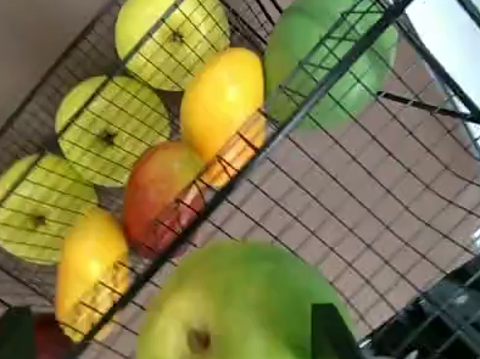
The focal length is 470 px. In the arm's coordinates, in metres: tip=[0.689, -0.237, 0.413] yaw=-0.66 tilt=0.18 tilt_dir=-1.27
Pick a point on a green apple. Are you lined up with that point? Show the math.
Green apple: pixel (230, 346)
Where the gripper would land: (161, 219)
Gap right in the image ≈ 0.016 m
Gap up in the image ≈ -0.009 m
Image right, in the arm's axes = (cos(yaw), sin(yaw)) = (cos(-0.66), sin(-0.66)) = (0.790, -0.613)
Image up, in the arm's axes = (-sin(yaw), cos(yaw)) = (0.613, 0.790)
Move = gap right × image right + gap up × image up = 0.016 × (0.790, -0.613) + (-0.009) × (0.613, 0.790) = (0.007, -0.017) m
Target = tip + move = (0.689, -0.237) + (0.007, -0.017) = (0.696, -0.254) m
Distance to move = √(0.007² + (-0.017)²) = 0.018 m
Lined up (within 0.02 m)? 0.018 < 0.02, so yes
